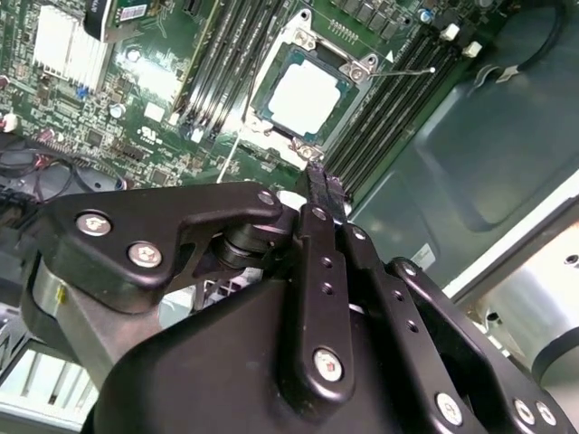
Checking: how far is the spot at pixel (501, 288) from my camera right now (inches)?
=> 14.1 inches.
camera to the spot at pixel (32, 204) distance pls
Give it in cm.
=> 27.3 centimeters.
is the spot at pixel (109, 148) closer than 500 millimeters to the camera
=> Yes.
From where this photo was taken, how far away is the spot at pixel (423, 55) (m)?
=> 0.249 meters.
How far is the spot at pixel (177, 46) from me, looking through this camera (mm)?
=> 252 millimeters.
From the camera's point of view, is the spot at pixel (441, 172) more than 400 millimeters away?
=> No.
